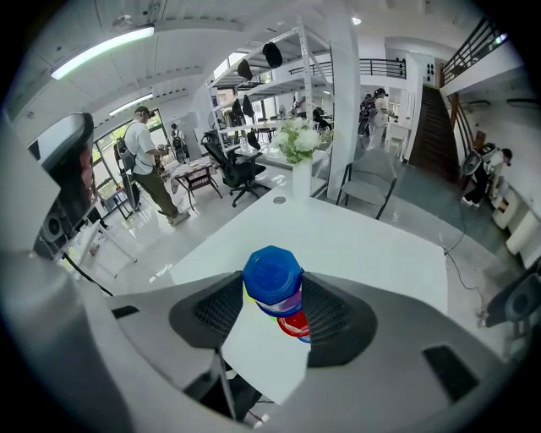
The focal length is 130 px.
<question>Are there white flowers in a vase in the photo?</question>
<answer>Yes, white flowers stand in a white vase at the far end of the table.</answer>
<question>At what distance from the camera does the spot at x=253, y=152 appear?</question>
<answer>The depth of the spot at x=253, y=152 is 5ft.</answer>
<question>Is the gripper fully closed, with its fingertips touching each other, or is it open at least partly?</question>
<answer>It is at least partly open, with a blue object between its fingertips.</answer>
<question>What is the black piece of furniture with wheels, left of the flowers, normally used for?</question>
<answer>Sitting on, usually at a desk.</answer>
